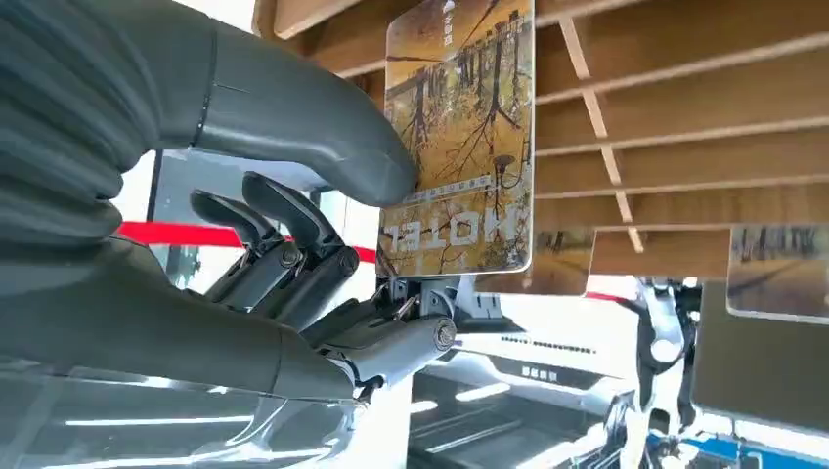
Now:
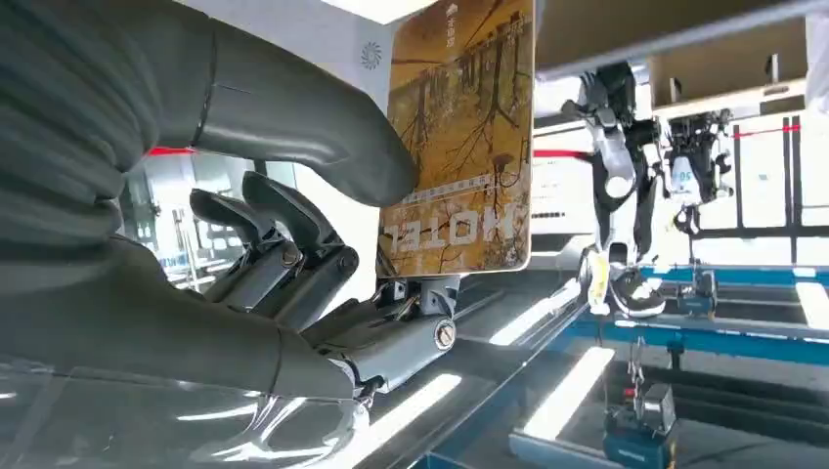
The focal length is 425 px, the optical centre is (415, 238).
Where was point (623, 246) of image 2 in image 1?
[663, 414]
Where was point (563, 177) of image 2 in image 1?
[599, 313]
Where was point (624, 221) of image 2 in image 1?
[668, 387]
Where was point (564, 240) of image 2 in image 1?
[592, 380]
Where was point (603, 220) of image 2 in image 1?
[646, 381]
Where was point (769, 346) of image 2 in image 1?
out of view
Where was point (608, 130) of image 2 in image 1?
[659, 292]
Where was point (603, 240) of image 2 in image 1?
[644, 403]
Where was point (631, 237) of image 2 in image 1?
[674, 406]
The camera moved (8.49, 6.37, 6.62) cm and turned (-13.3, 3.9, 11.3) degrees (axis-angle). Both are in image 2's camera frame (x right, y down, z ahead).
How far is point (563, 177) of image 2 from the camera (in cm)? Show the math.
Match in image 1: (599, 313)
Lens distortion: small
Without the rotation = (599, 313) rotated by (13.3, -3.9, -11.3) degrees = (566, 180)
Shift in x = 566 - 563 = 3 px, too small to triangulate
Estimated depth ≈ 743.3 cm
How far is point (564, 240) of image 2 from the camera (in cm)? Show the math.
Match in image 1: (592, 380)
Lens distortion: small
Without the rotation = (592, 380) rotated by (13.3, -3.9, -11.3) degrees = (566, 243)
Shift in y = 243 - 240 = 3 px, too small to triangulate
Estimated depth ≈ 758.7 cm
